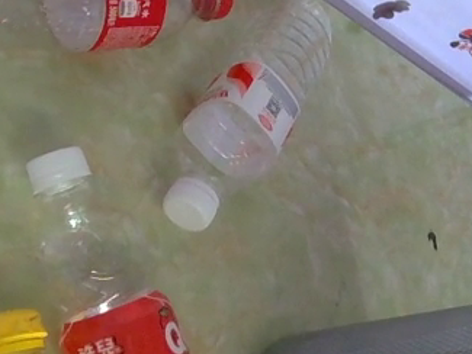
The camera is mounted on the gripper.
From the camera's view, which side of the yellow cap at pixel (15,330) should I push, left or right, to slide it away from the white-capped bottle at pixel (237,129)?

right

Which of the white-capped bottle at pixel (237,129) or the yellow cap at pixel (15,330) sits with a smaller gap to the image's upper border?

the white-capped bottle

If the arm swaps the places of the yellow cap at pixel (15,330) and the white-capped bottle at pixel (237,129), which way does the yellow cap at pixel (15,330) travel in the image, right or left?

right

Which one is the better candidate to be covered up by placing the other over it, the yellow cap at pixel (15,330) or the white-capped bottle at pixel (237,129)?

the yellow cap

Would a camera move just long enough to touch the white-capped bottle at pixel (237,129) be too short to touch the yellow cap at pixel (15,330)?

no

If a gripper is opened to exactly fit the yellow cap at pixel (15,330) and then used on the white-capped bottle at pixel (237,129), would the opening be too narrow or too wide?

too narrow

